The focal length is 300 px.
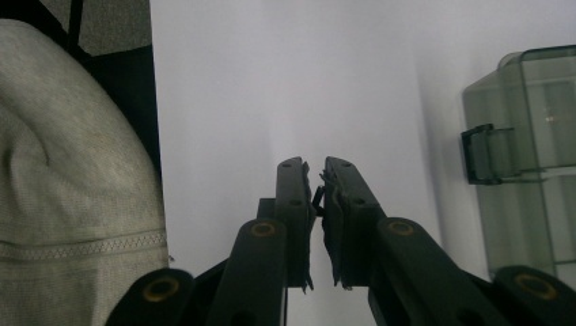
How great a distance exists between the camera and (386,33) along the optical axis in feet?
0.521

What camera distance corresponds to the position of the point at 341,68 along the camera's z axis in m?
0.158

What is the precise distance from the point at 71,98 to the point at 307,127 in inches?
6.80

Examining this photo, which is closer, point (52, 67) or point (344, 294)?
point (344, 294)

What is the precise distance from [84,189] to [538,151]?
26.2 centimetres

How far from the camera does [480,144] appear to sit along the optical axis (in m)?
0.130

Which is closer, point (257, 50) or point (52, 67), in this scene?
point (257, 50)

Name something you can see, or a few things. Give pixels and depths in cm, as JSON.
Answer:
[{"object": "latch", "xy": [481, 154], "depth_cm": 12.9}]

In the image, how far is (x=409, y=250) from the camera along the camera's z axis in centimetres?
6.3

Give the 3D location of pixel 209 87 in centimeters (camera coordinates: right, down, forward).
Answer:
(-4.1, -4.0, 15.8)

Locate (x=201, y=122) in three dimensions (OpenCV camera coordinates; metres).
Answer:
(-0.045, -0.021, 0.156)

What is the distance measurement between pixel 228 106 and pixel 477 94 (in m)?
0.125

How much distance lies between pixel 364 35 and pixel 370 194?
11.1 cm

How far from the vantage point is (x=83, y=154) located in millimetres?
197

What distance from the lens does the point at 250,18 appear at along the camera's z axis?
0.160 meters

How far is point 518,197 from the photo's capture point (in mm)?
119

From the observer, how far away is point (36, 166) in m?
0.179
